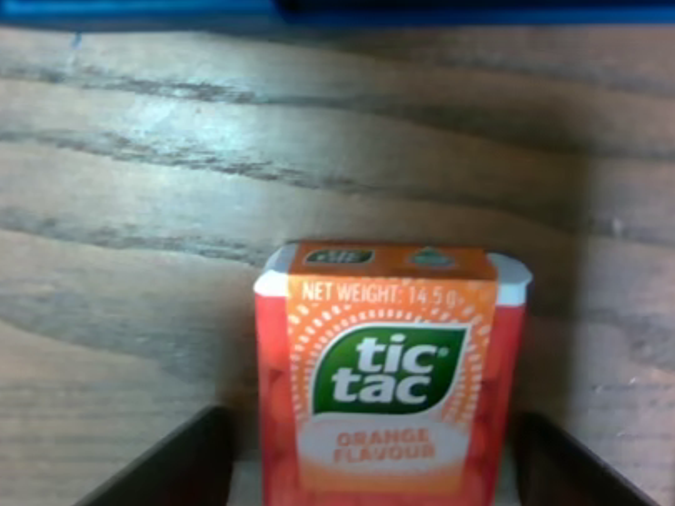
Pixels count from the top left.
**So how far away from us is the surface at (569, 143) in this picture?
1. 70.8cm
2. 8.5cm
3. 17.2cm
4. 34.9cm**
2. 8.5cm

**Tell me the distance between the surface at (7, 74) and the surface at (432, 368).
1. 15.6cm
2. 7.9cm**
2. 7.9cm

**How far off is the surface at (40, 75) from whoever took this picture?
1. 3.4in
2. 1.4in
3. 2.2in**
1. 3.4in

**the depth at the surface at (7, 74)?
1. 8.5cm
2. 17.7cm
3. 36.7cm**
1. 8.5cm

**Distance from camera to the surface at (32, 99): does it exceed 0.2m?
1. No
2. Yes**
1. No

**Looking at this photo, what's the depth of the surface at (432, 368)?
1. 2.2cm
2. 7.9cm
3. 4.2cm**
2. 7.9cm

